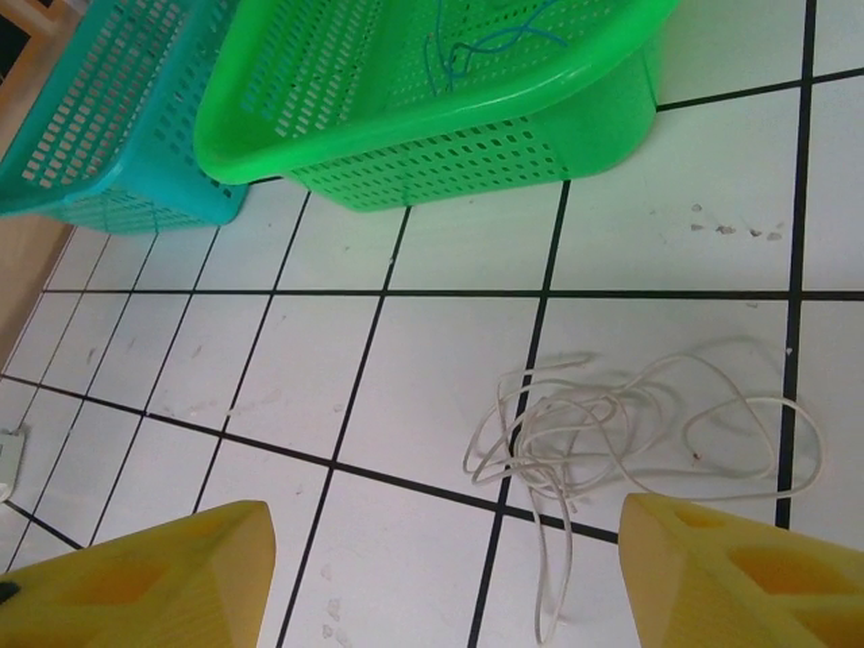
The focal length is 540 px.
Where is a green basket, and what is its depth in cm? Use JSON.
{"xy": [321, 100], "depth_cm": 35.6}
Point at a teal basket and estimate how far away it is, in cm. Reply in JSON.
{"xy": [73, 141], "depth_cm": 51.3}
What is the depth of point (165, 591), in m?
0.063
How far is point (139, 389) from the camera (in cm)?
41.2
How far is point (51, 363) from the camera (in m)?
0.515
